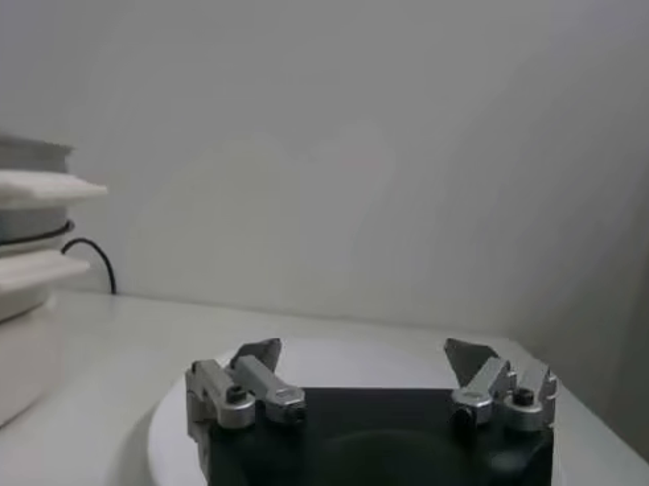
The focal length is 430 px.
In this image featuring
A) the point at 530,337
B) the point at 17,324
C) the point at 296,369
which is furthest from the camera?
the point at 530,337

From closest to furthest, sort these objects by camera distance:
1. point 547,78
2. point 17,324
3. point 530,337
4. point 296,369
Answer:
point 17,324 < point 296,369 < point 547,78 < point 530,337

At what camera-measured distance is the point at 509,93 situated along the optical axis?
639 millimetres

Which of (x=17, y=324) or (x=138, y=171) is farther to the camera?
(x=138, y=171)

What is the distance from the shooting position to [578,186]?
66.4 centimetres

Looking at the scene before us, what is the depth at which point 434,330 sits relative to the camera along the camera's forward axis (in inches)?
27.20

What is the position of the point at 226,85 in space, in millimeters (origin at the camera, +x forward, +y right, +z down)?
(639, -142, -231)

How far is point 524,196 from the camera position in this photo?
2.184 ft

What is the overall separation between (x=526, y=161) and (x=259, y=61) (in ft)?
1.42

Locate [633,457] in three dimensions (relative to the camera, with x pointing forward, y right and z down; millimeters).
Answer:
(387, 289, 201)

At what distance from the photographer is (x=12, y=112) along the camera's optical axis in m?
0.66

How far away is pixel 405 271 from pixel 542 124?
1.014 ft

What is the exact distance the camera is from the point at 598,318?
699 mm

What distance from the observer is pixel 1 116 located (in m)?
0.66

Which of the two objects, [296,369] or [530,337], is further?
[530,337]

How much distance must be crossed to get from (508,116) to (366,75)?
224mm

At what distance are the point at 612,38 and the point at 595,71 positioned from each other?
0.05m

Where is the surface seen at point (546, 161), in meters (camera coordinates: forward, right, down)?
(0.657, 0.347, -0.127)

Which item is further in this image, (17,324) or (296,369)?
(296,369)

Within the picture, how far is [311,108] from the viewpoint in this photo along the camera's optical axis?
0.64 metres

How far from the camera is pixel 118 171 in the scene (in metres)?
0.66

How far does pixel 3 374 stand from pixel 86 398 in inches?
3.41

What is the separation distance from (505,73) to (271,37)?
13.77 inches
